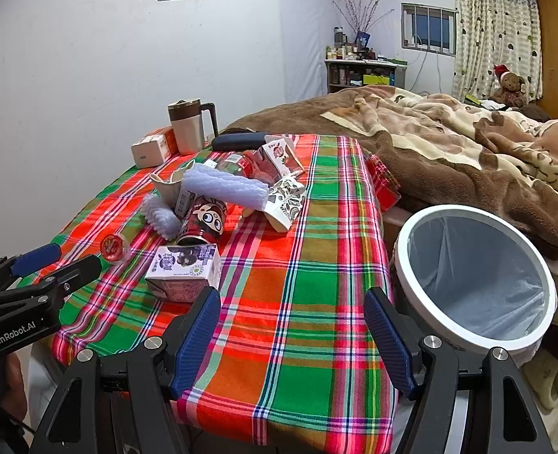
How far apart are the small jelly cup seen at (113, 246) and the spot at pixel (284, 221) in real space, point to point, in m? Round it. 0.23 m
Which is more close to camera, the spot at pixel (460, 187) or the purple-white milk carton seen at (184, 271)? the purple-white milk carton seen at (184, 271)
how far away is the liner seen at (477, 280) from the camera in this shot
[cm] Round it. 31 cm
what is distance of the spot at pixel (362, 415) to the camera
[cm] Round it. 14 cm
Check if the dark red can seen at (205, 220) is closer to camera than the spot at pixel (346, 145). yes
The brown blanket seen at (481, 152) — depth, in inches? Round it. 24 in
